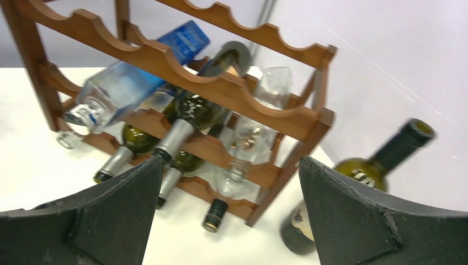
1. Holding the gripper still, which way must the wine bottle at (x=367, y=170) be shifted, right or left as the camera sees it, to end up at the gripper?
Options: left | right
left
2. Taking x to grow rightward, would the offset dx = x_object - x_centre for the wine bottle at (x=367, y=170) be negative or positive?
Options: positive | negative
positive
